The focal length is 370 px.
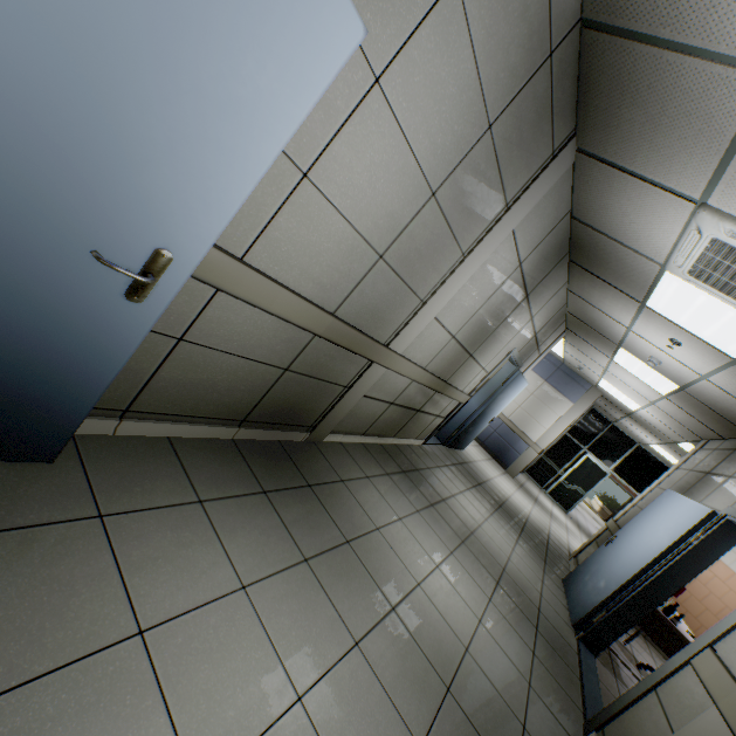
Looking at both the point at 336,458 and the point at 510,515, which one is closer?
the point at 336,458

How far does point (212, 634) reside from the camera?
1508mm

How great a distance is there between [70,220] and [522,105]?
2.45 meters

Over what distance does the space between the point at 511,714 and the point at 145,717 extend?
7.71 feet

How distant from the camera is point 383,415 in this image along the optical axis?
4.33m

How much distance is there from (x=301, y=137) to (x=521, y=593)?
4772 millimetres

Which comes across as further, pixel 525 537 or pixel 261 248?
pixel 525 537

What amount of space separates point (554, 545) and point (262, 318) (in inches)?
303

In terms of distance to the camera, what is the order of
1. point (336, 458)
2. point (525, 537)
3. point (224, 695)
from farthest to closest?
point (525, 537) > point (336, 458) > point (224, 695)

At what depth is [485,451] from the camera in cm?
1093

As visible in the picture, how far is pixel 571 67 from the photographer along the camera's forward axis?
2.31 metres

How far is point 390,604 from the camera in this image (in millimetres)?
2441

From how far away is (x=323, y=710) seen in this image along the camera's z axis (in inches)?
62.3

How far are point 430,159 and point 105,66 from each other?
1582 mm

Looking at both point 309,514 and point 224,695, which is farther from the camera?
point 309,514

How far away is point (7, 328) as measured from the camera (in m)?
1.16

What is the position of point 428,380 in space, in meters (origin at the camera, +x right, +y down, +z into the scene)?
(0.70, 0.15, 4.36)

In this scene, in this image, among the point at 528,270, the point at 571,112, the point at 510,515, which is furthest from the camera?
the point at 510,515

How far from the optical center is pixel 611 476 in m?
23.0

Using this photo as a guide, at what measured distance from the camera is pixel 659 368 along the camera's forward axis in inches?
217

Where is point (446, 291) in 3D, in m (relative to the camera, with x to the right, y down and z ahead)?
(0.67, -0.65, 3.20)

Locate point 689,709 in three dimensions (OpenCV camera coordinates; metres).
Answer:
(1.97, 2.09, 2.31)

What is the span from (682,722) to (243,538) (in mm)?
2847
